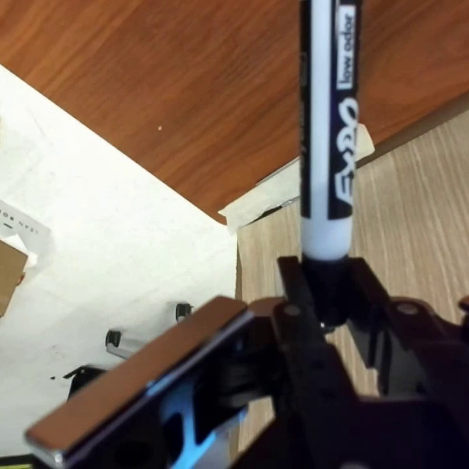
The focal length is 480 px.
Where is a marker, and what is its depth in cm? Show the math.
Position in the image: (329, 131)
Endpoints: (300, 163), (355, 163)
Span in pixels = 355 - 300 = 55 px
Real span: about 1.7 cm
Distance = focal length * real span / span in pixels = 480 * 1.7 / 55 = 14.8 cm
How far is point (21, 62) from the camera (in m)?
0.263
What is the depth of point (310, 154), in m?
0.149
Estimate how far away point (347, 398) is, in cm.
8.7
